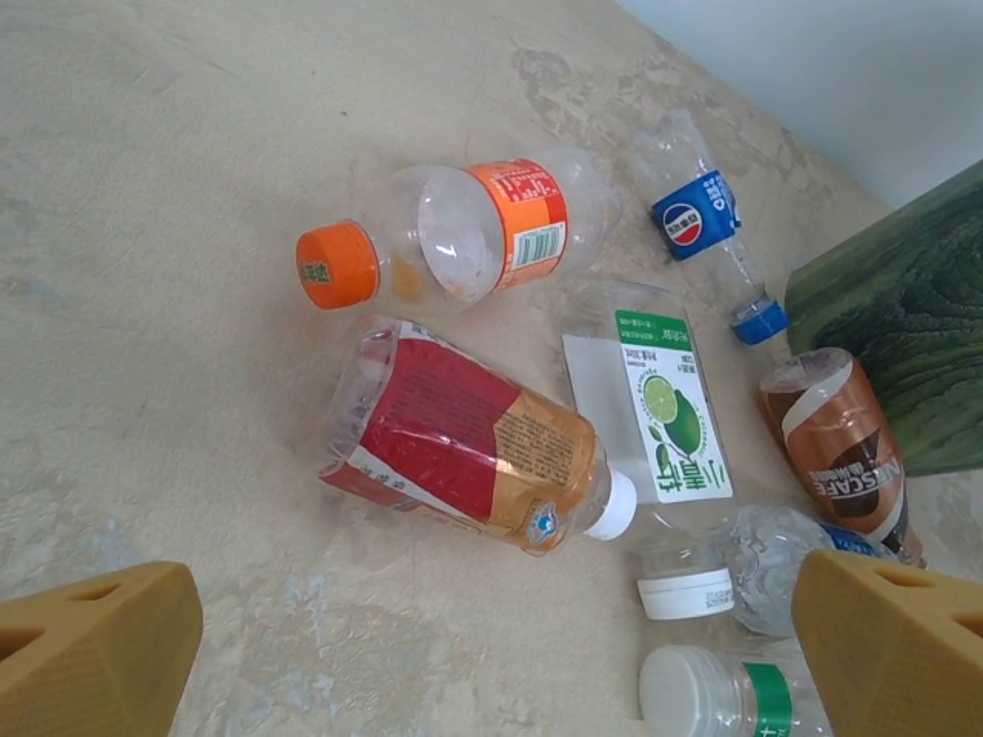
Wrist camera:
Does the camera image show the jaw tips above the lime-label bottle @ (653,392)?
No.

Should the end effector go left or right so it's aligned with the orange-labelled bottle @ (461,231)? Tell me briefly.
Left for the orange-labelled bottle @ (461,231).

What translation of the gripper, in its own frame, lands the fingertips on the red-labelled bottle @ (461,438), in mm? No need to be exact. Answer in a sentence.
Shift 9 mm left, 36 mm down and 96 mm forward.

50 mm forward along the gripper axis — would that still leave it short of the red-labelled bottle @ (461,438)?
yes

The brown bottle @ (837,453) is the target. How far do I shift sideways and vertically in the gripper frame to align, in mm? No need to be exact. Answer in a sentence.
The alignment correction needed for the brown bottle @ (837,453) in the end effector's frame is 205 mm right and 128 mm down.

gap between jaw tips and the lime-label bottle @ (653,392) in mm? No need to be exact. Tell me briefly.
204 mm.

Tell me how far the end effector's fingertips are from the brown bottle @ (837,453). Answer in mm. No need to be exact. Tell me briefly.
My estimate: 328 mm.

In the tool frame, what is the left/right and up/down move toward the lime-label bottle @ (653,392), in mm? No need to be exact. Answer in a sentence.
The alignment correction needed for the lime-label bottle @ (653,392) in gripper coordinates is 77 mm right and 63 mm down.

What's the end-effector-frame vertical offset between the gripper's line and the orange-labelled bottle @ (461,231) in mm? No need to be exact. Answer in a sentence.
Move 16 mm up.

